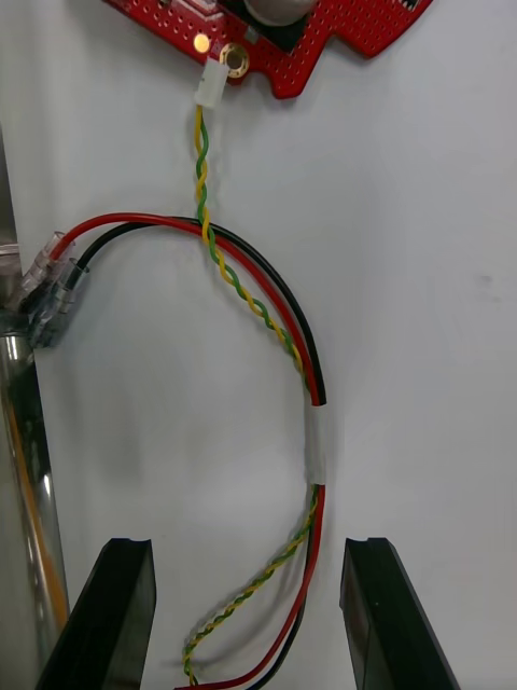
Weighing pixel <113, 189> against pixel <442, 470> for camera distance, the nearer is pixel <113, 189>.
Looking through the camera, pixel <67, 442> is about 4.4 inches away.
The z-distance from the camera to pixel <177, 293> is 4.0 inches.
Pixel <269, 346> sits 4.2 inches from the camera.
